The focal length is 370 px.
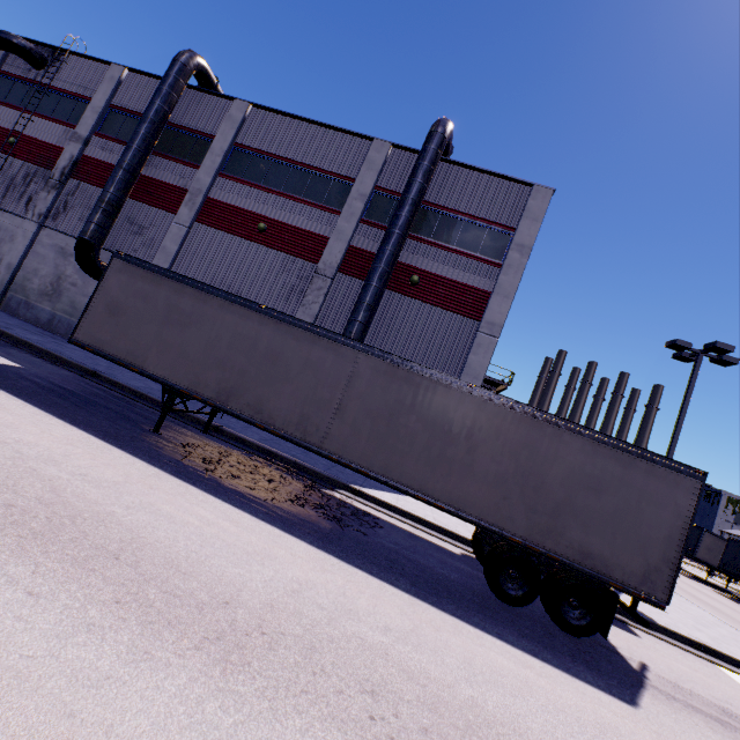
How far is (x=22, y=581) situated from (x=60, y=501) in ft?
5.59

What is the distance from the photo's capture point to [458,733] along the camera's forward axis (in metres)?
3.56

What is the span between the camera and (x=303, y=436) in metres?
8.74

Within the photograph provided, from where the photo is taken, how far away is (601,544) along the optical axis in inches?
296

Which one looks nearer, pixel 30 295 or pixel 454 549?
pixel 454 549

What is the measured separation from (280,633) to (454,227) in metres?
17.3

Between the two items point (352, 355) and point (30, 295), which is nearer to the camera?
point (352, 355)

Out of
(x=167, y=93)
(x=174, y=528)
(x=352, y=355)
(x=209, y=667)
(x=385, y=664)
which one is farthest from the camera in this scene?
(x=167, y=93)

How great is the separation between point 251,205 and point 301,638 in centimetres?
1921

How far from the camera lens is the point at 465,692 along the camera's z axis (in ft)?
13.9

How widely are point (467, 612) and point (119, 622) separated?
5.39 metres

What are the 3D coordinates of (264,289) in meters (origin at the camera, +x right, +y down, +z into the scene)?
(-5.10, -3.88, 17.84)

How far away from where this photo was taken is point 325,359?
9000 mm

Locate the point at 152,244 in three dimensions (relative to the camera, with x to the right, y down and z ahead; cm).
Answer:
(-1113, -641, 1889)

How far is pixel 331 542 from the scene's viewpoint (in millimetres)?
6988

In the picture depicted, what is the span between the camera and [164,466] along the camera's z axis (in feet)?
24.2

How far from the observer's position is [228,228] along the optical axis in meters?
18.6

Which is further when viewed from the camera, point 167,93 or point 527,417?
point 167,93

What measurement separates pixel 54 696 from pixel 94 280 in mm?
21447

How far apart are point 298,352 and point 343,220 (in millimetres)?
10991

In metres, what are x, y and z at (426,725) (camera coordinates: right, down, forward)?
(0.53, 3.36, 3.49)

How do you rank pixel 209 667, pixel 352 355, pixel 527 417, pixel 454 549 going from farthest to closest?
pixel 454 549
pixel 352 355
pixel 527 417
pixel 209 667

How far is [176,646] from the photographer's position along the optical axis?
3221 millimetres
